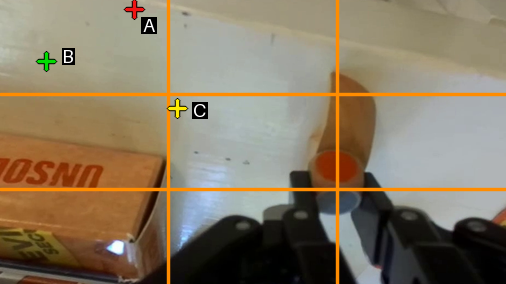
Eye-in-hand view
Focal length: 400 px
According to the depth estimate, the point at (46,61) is seventeen centimetres from the camera.
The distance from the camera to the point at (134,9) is fifteen centimetres.
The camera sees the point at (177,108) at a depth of eighteen centimetres.
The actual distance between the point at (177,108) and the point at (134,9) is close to five centimetres.
